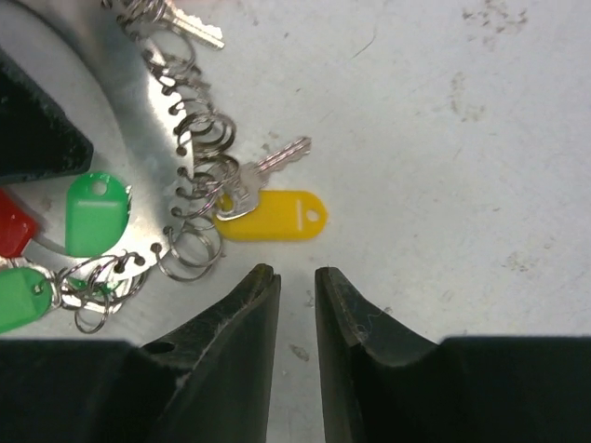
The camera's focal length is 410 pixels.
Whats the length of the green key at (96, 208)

3.2 centimeters.

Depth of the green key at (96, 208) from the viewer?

15.9 centimeters.

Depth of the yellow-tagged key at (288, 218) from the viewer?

17.5 centimeters.

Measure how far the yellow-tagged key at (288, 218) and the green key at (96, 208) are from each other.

7.7 centimeters.

